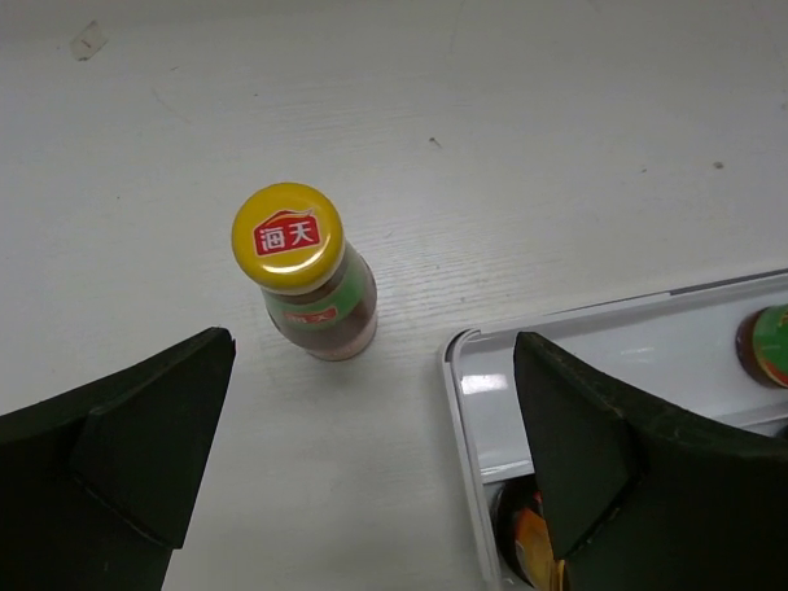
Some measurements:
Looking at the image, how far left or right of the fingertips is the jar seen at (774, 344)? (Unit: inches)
Right by 9.1 inches
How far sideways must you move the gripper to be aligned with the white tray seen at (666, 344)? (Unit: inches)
Right by 7.3 inches
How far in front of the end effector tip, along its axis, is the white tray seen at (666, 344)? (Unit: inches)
Approx. 3.8 inches
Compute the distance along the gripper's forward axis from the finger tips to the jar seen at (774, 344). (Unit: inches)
Approx. 3.2 inches
